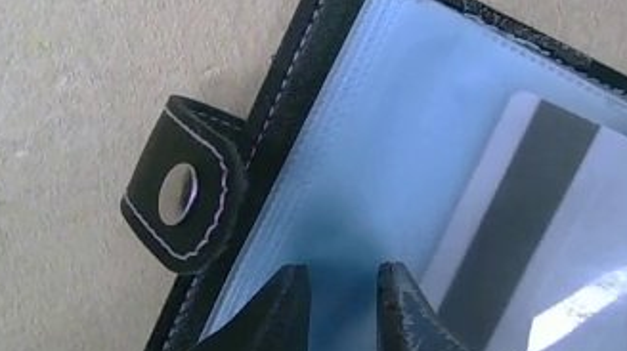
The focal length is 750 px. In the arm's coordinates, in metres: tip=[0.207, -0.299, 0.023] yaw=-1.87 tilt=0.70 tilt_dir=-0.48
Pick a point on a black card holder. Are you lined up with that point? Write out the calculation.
Black card holder: pixel (234, 153)
Spot straight below the gripper: (339, 275)
Error right in the image ≈ -0.020 m
Error up in the image ≈ 0.027 m
Image right, in the arm's axes = (cos(yaw), sin(yaw)) = (cos(-1.87), sin(-1.87)) = (-0.295, -0.956)
Image up, in the arm's axes = (-sin(yaw), cos(yaw)) = (0.956, -0.295)
Move = error right * image right + error up * image up = -0.020 * (-0.295, -0.956) + 0.027 * (0.956, -0.295) = (0.032, 0.011) m
Goal = tip + move = (0.207, -0.299) + (0.032, 0.011) = (0.239, -0.288) m
Distance to move = sqrt(0.032^2 + 0.011^2) = 0.034 m
Lined up (within 0.02 m)? 0.034 >= 0.02, so no
